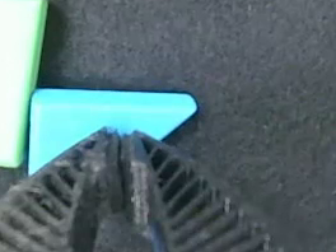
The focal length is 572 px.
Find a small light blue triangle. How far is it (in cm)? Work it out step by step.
Pixel: (101, 122)
Edges: (28, 133), (182, 92)
Span in pixels = √((182 - 28)² + (133 - 92)²) = 159 px
True span ≈ 3.4 cm
Distance = focal length · true span / span in pixels = 572 · 3.4 / 159 = 12.2 cm
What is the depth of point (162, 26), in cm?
12.9
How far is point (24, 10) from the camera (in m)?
0.117
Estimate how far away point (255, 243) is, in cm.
9.2
